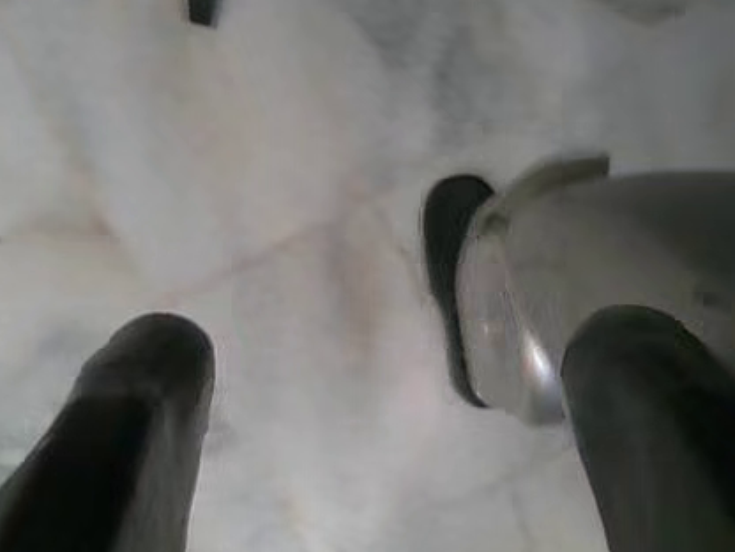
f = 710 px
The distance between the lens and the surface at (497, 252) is 12.5 in.
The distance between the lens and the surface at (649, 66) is 22.5 in.
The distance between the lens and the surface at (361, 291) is 23.4 in.
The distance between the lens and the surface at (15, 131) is 22.7 in.
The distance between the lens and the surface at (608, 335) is 3.7 in.
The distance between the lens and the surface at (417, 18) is 22.3 in.
